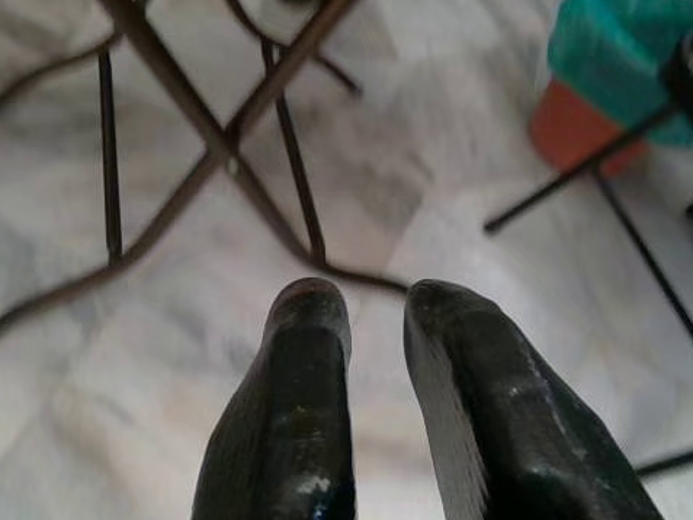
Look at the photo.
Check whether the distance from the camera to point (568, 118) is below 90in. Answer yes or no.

Yes.

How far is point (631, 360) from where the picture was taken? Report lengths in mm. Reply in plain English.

Seen from the camera, point (631, 360) lies at a depth of 926mm.

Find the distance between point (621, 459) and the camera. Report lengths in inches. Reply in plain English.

Seen from the camera, point (621, 459) lies at a depth of 2.4in.

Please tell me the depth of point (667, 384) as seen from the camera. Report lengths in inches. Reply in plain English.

In this image, the depth of point (667, 384) is roughly 36.1in.

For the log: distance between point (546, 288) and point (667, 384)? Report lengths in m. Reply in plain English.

Straight-line distance, point (546, 288) to point (667, 384): 0.223m.

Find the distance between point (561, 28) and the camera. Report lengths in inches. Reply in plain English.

The range from the camera to point (561, 28) is 40.3in.

